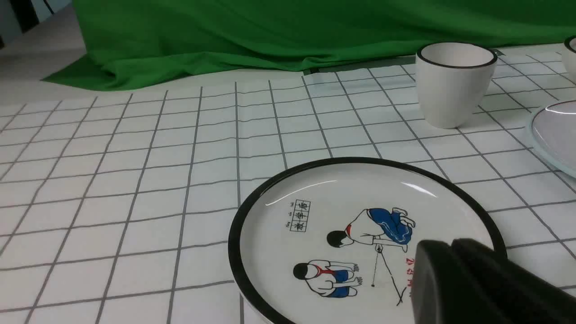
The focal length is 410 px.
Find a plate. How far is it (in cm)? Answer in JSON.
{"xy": [333, 222], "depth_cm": 31.9}
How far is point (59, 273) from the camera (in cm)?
29.9
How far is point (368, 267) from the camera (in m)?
0.28
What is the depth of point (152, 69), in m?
0.58
